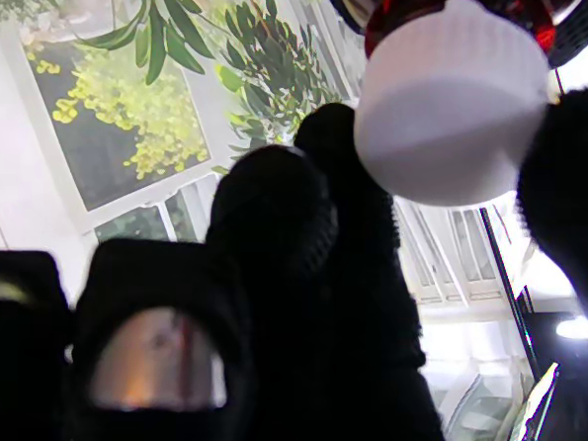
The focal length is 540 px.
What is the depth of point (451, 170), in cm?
9.1
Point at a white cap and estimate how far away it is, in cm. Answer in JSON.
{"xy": [451, 108], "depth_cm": 8.7}
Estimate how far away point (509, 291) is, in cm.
133.0
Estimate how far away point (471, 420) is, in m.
1.177
